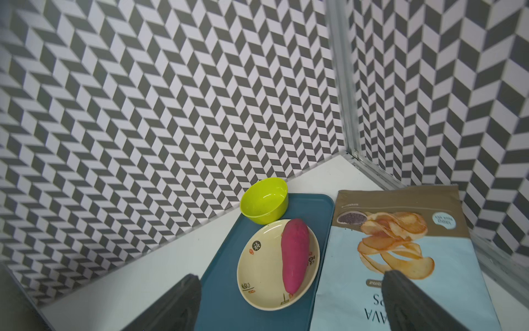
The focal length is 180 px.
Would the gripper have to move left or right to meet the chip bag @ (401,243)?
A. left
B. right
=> B
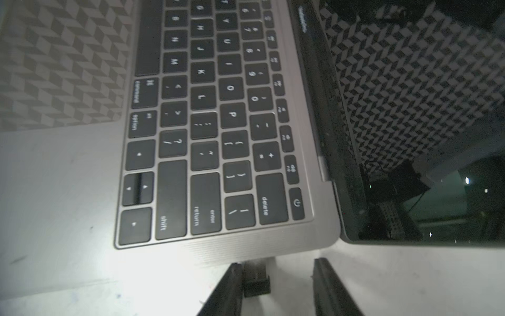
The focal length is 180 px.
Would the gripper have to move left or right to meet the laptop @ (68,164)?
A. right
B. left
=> B
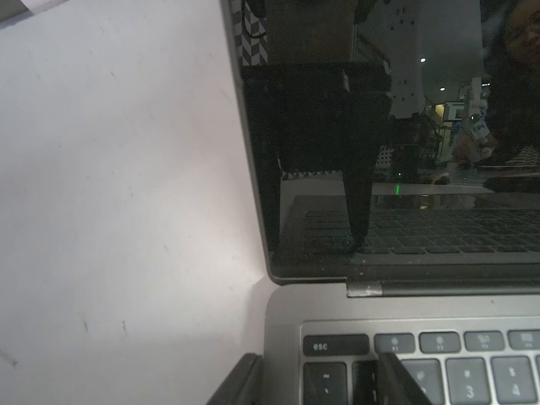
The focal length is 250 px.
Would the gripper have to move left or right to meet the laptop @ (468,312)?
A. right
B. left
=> A
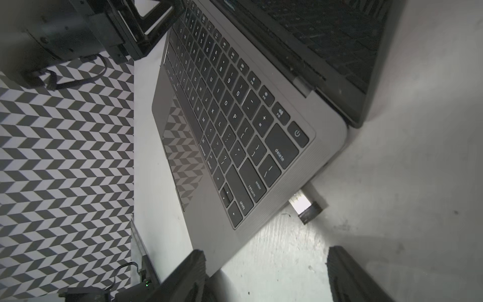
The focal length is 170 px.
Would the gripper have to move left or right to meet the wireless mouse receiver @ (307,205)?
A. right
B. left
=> A
